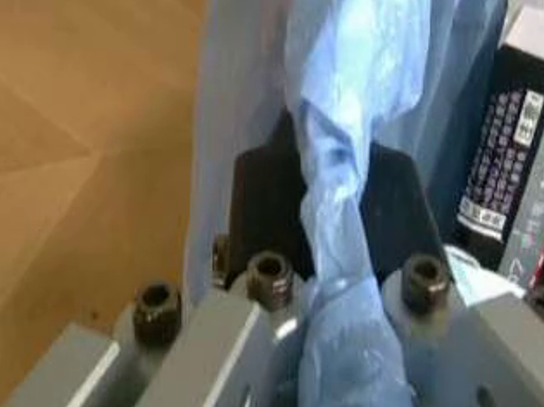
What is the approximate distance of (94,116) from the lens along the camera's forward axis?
483 mm

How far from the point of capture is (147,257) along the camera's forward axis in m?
0.446

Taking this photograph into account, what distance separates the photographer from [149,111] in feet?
1.612

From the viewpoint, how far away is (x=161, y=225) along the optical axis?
45.7cm

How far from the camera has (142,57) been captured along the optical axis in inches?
20.11

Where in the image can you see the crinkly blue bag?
(344, 150)

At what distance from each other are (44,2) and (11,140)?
11.7 cm

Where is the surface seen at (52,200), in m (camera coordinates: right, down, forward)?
(-0.179, -0.002, 0.452)

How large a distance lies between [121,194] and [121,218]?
1.7 cm

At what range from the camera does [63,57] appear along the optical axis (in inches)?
19.68

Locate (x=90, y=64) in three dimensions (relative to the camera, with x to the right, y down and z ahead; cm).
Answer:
(-16.7, -9.6, 50.1)

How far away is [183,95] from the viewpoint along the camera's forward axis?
1.648 ft

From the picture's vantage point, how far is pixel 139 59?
20.04 inches
